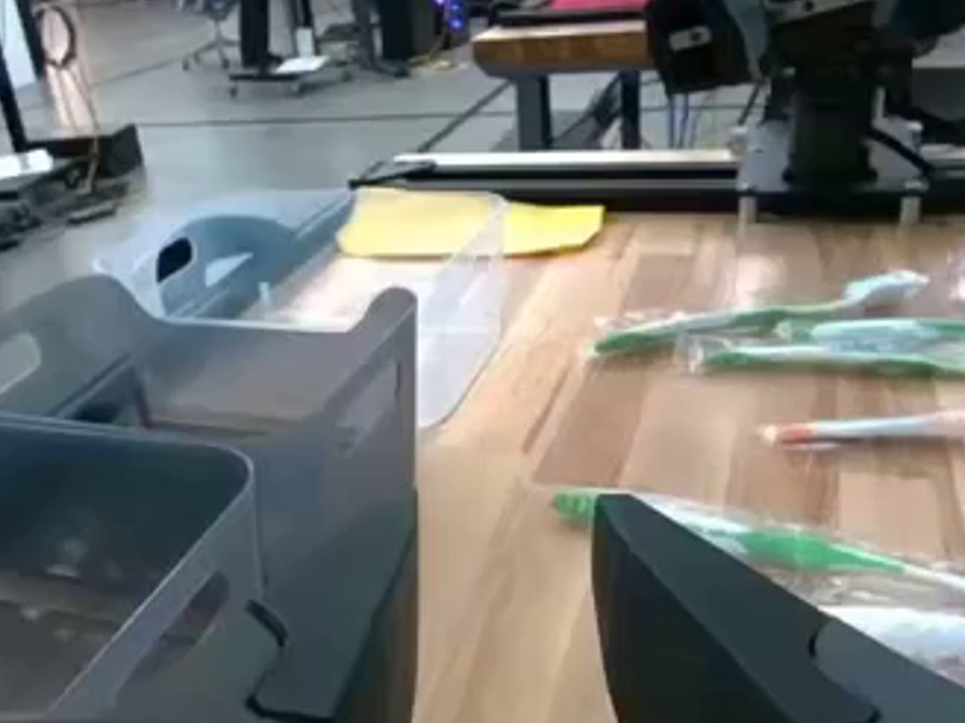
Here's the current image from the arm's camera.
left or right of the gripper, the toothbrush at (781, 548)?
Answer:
right
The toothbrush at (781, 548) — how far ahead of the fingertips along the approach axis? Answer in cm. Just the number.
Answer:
22.7
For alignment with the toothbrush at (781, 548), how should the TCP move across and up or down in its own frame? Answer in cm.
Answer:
right 12.6, down 12.9
